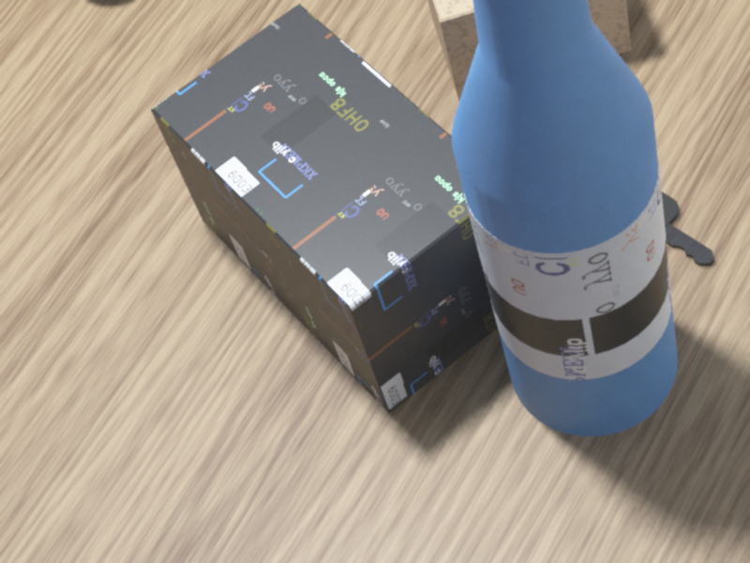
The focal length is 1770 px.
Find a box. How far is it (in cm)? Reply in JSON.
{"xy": [336, 202], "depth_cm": 60.8}
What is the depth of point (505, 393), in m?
0.637
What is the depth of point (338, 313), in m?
0.602
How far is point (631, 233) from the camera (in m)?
0.531
